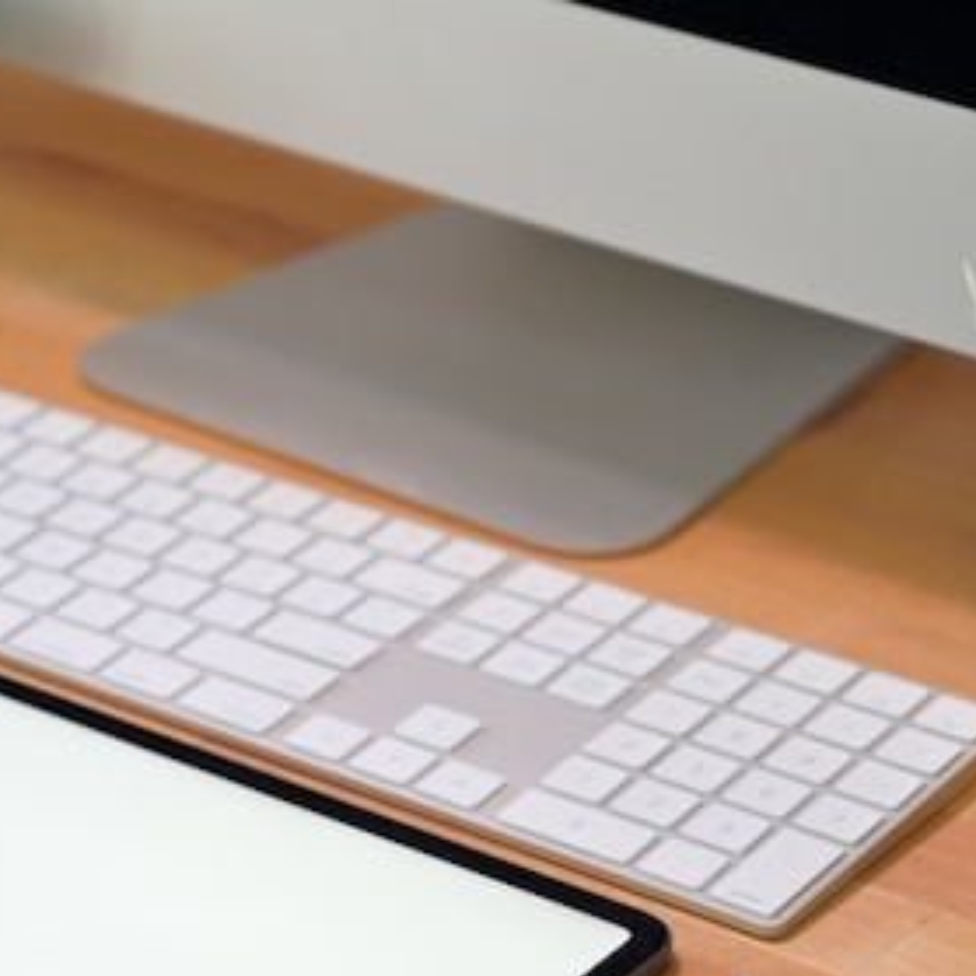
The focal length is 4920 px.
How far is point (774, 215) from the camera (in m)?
1.268
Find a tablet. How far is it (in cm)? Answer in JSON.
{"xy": [22, 956], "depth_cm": 110.4}
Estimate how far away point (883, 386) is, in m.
1.393
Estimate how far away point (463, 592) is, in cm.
125.3
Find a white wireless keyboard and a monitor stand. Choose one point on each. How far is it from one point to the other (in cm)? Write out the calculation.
White wireless keyboard: pixel (260, 610), depth ≈ 124.5 cm
Monitor stand: pixel (498, 372), depth ≈ 137.5 cm
Difference across the image ≈ 10.0 cm
Depth difference = 137.5 - 124.5 = 13.0 cm
Straight-line distance = √(difference across the image² + depth difference²) = √(10.0² + 13.0²) = 16.4 cm
